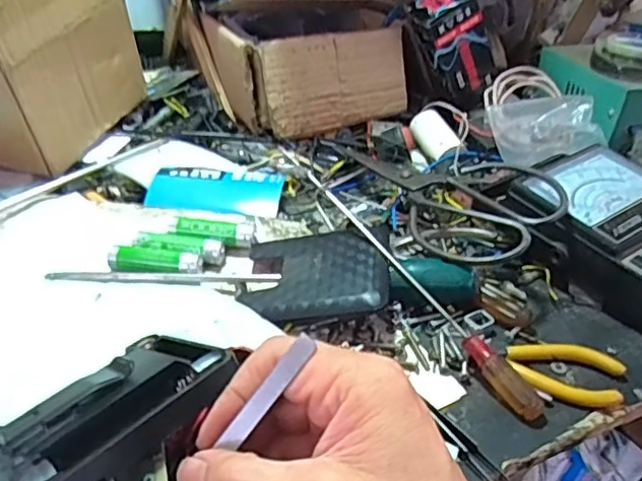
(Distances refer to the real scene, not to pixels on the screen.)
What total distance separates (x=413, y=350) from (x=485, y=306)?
0.204 ft

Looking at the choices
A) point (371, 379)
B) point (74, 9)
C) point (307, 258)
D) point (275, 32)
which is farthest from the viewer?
point (275, 32)

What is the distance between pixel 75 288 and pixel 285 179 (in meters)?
0.195

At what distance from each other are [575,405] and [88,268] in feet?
1.071

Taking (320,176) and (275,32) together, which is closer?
(320,176)

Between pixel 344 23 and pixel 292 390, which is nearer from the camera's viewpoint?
pixel 292 390

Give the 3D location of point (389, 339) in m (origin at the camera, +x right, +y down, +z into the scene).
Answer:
(0.043, 0.062, 0.384)

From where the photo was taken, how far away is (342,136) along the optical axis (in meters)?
0.556

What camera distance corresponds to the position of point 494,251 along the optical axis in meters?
0.464

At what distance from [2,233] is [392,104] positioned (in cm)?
35.3

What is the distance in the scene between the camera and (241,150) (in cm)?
56.8

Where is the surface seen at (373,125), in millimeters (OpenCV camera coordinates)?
(49, -107, 571)

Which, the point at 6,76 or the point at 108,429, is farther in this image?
the point at 6,76

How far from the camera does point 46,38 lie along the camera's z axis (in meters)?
0.466

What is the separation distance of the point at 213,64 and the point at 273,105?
122 millimetres

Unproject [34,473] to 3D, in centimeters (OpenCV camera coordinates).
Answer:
(-11.6, 9.4, 24.8)

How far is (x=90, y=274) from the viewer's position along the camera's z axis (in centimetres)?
42.6

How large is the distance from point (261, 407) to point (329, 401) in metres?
0.031

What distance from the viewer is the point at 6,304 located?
403mm

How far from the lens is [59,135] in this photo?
511 mm

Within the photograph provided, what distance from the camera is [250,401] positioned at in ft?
0.817

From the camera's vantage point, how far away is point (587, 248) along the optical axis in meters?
0.404

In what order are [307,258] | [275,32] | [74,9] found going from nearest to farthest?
[307,258] → [74,9] → [275,32]
